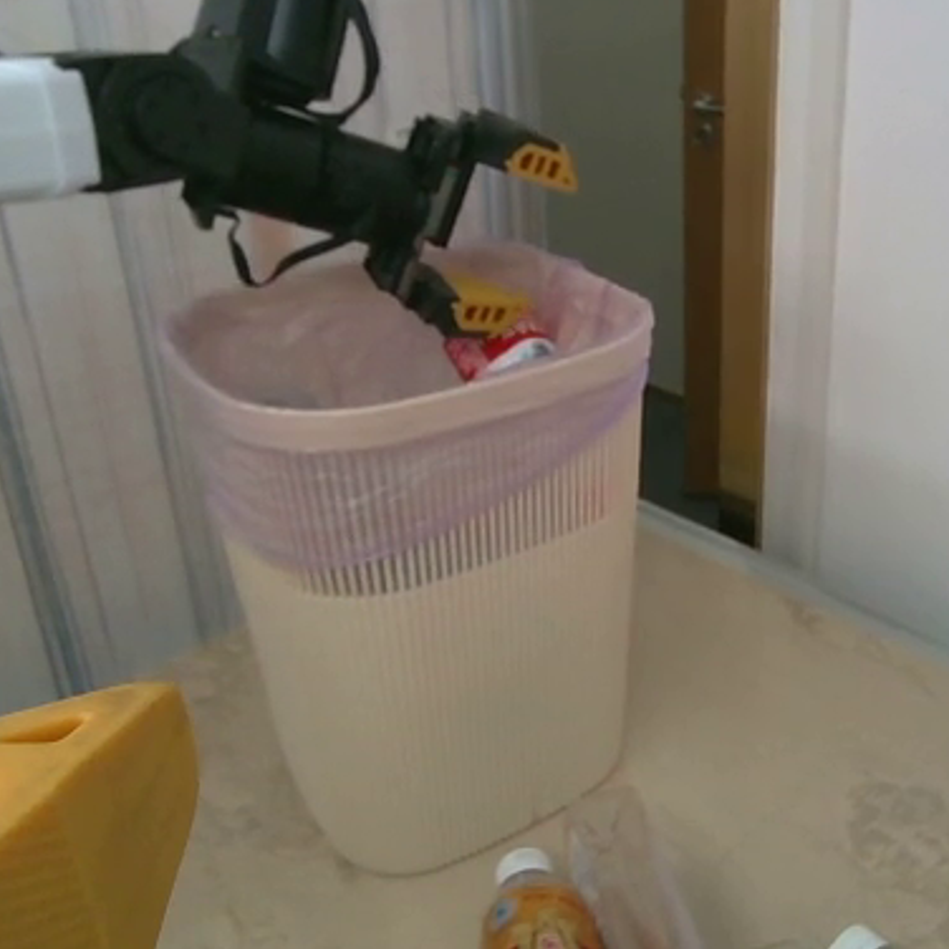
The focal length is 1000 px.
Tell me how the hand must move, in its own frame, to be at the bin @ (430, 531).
0.071 m left, 0.202 m down, 0.312 m forward

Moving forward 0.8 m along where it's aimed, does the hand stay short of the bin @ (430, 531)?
no

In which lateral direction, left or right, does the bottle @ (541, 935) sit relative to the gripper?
left

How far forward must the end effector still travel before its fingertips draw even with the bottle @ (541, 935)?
0.224 m

